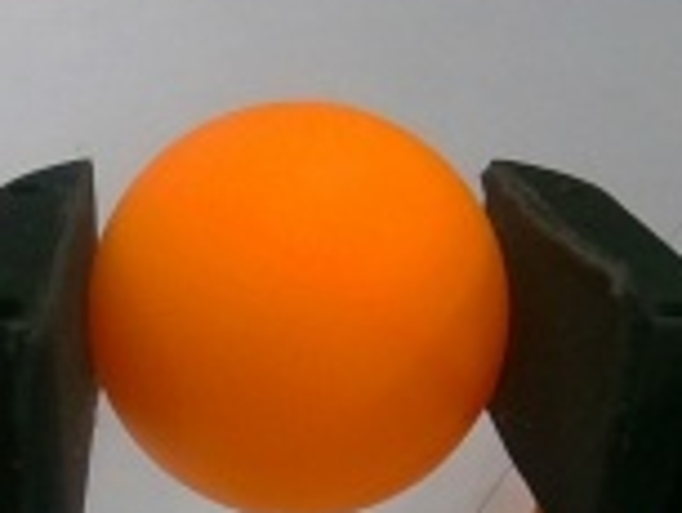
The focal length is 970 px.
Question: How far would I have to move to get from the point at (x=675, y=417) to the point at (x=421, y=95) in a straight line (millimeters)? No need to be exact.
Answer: 282 millimetres.

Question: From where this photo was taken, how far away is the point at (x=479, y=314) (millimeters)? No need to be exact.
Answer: 100 millimetres.

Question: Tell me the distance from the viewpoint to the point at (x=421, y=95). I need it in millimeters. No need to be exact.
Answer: 359 millimetres.

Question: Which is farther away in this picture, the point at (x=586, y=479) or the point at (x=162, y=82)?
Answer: The point at (x=162, y=82).

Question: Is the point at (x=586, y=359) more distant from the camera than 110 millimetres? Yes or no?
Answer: No.

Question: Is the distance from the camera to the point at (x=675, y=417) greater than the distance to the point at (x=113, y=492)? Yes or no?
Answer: No.

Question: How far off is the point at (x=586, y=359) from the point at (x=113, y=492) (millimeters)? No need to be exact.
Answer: 165 millimetres.

